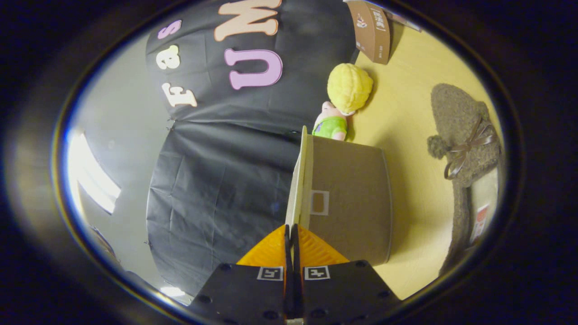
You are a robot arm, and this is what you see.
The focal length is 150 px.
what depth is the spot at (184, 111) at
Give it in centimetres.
About 90.1 cm.
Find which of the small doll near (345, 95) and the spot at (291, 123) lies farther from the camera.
The spot at (291, 123).
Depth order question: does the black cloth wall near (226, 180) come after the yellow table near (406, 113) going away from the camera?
Yes.
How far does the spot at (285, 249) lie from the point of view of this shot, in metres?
About 0.097 m.
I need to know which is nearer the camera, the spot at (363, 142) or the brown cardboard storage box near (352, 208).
The brown cardboard storage box near (352, 208).
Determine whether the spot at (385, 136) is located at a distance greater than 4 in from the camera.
Yes.
